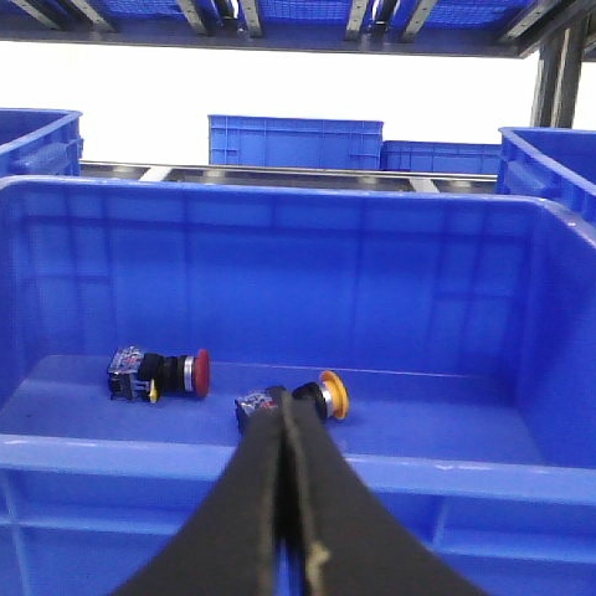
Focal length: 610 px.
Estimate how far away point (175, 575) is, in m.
0.065
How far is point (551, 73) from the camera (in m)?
1.891
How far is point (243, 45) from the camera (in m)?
2.086
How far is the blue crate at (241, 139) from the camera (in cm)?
149.6
